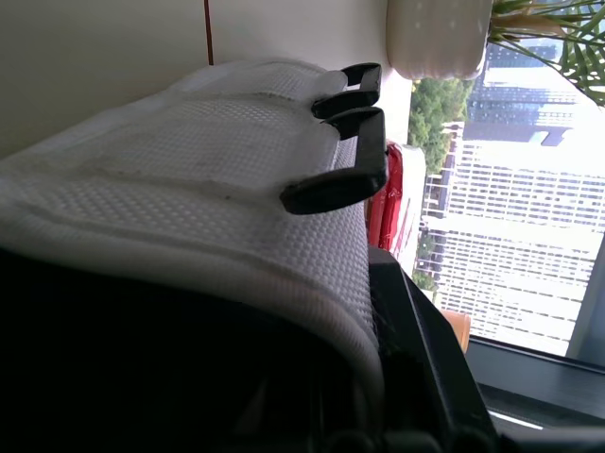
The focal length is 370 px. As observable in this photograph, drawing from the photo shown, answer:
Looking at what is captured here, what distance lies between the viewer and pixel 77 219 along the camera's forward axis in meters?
0.055

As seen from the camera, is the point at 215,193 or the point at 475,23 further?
the point at 475,23

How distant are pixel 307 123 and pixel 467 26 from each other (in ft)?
0.916

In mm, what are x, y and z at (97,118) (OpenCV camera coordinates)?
(-42, -23, 75)

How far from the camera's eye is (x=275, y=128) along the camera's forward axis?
79 mm

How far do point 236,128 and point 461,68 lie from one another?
0.304 metres

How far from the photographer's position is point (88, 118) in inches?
2.97

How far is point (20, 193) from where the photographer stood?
59 millimetres

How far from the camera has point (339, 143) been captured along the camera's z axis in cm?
7.6

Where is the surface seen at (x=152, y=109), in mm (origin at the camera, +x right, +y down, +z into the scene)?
(-35, -28, 85)

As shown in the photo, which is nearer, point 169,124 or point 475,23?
point 169,124

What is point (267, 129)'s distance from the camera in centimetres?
7.8

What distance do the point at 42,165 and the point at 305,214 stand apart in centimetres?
4.8

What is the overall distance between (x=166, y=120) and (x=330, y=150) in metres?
0.039

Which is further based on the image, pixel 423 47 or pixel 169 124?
pixel 423 47

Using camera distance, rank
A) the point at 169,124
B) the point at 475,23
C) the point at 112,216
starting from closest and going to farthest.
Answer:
the point at 112,216, the point at 169,124, the point at 475,23

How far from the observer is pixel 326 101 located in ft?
0.286

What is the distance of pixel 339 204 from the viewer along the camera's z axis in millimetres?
54

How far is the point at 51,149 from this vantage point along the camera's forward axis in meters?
0.066

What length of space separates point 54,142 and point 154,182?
0.022 metres

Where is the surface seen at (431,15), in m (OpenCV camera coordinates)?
(0.102, -0.172, 0.291)

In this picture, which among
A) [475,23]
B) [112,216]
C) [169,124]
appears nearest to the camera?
[112,216]

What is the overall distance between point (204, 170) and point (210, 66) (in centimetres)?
6.2
